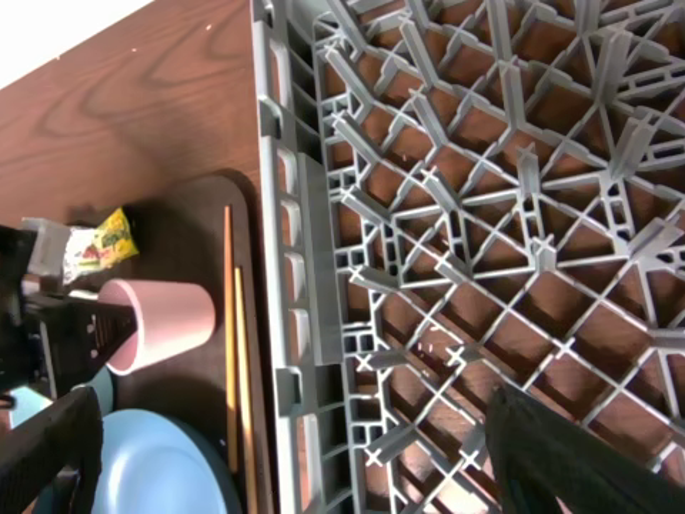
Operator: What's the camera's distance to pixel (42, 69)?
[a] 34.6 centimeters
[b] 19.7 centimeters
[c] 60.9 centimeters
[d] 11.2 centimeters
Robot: c
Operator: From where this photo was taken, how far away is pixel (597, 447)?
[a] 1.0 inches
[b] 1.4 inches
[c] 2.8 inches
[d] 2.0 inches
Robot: c
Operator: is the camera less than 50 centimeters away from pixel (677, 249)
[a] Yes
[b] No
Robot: a
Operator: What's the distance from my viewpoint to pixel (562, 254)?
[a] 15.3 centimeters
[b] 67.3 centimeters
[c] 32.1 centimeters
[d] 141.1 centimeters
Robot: c
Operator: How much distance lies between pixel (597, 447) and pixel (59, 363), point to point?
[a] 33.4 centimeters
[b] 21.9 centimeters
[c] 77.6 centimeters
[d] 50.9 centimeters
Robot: a
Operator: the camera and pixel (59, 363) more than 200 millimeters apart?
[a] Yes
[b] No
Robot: a
